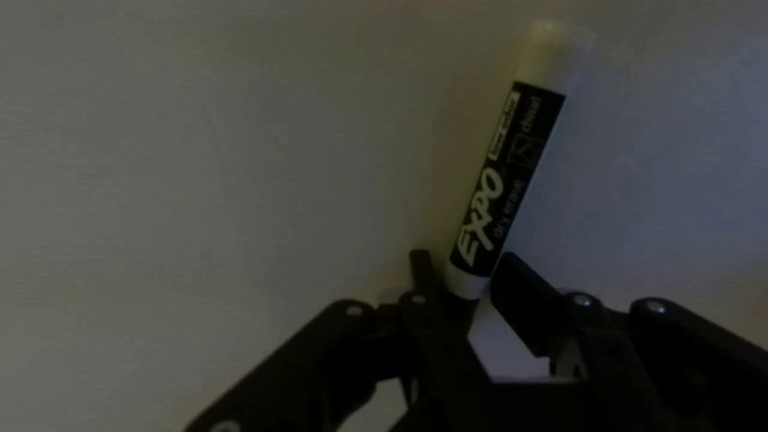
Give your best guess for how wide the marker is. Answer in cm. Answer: approximately 1.6 centimeters
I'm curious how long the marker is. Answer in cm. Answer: approximately 9.6 centimeters
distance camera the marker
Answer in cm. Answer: approximately 13.8 centimeters
